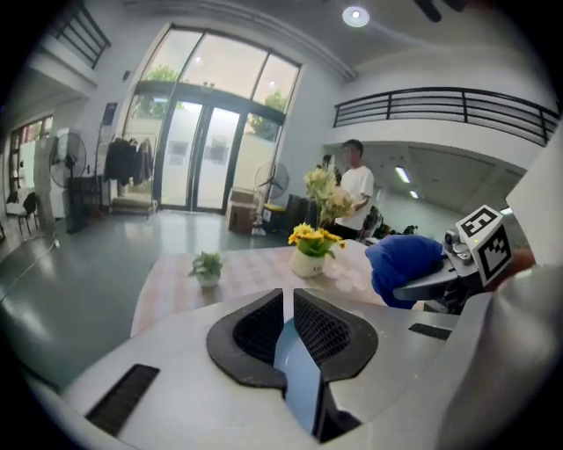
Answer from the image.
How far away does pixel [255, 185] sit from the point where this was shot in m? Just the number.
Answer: 2.72
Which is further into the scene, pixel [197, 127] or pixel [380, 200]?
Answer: pixel [380, 200]
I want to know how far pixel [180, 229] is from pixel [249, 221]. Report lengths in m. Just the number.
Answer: 1.22
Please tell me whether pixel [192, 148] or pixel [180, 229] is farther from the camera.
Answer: pixel [192, 148]
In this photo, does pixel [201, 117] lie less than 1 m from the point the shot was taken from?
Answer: nope
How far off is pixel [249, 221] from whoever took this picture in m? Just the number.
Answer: 2.51
